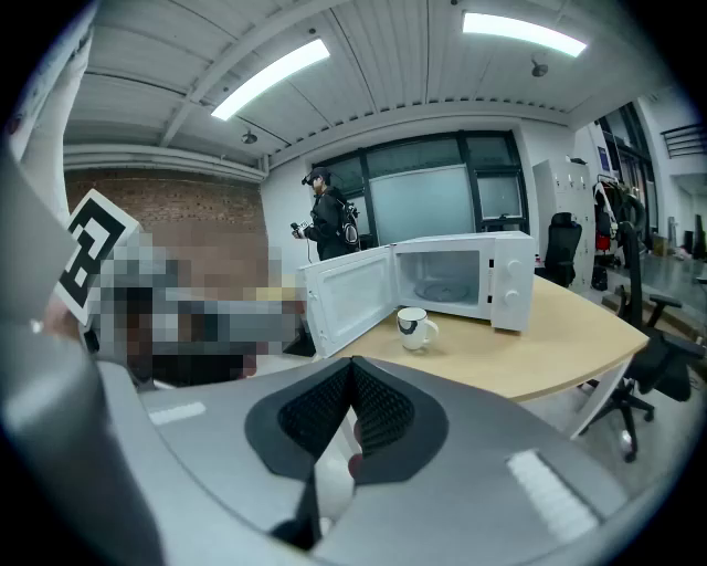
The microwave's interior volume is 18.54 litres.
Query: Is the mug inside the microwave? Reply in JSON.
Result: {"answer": "no"}
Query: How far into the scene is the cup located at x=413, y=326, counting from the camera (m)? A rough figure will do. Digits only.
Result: 0.4
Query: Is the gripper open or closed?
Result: The gripper looks closed, with its tips together.
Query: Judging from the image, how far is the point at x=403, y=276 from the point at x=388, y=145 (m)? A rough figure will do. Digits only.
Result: 2.6
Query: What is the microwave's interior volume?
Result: 18.54 litres
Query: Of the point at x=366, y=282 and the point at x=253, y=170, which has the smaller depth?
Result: point at x=366, y=282
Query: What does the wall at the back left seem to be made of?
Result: It seems to be made of brick.
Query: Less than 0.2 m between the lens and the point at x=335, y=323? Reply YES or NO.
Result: NO
